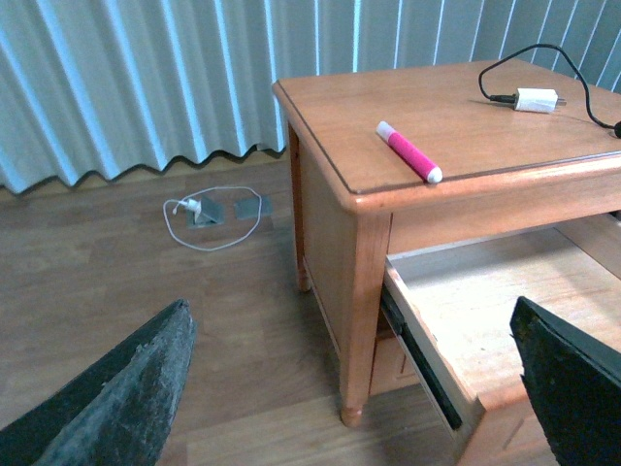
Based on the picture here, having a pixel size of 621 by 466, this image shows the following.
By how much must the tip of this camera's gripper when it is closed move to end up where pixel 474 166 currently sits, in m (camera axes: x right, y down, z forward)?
(0.162, -0.094, 0.301)

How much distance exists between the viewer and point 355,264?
1.418ft

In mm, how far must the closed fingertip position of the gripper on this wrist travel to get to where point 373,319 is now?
415

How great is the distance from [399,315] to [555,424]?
37.2 cm

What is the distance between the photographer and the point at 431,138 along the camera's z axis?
462 mm

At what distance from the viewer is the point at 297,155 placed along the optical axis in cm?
72.4

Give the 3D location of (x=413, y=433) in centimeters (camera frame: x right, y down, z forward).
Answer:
(18.7, 35.3, 69.7)

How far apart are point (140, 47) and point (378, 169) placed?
1173 millimetres

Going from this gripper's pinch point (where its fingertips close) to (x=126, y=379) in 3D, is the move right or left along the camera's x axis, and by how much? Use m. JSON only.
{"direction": "left", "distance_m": 0.044}

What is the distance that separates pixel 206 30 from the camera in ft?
4.129

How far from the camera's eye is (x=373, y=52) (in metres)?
1.420

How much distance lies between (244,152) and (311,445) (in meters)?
1.148

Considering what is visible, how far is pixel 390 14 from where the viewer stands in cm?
134.6

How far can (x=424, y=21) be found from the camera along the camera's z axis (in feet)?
4.535

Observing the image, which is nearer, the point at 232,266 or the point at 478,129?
the point at 478,129

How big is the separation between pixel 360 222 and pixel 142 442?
333 mm

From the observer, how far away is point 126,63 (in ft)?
4.021

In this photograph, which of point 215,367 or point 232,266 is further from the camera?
point 232,266

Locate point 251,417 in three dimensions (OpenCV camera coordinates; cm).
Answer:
(-11.1, 34.0, 73.1)

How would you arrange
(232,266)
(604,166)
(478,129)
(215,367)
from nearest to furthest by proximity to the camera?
1. (604,166)
2. (478,129)
3. (215,367)
4. (232,266)

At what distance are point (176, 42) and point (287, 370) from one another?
1.072 metres

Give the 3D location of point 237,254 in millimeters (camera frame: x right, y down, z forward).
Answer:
(-211, 47, 1120)

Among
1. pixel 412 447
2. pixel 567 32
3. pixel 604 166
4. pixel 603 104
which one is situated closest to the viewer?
pixel 604 166

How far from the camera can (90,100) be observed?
1293 millimetres

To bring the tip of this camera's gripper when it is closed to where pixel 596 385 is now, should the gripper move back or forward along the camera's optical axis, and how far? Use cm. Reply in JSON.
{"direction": "back", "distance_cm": 2.8}

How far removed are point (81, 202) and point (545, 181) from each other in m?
1.444

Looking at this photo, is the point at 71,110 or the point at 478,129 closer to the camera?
the point at 478,129
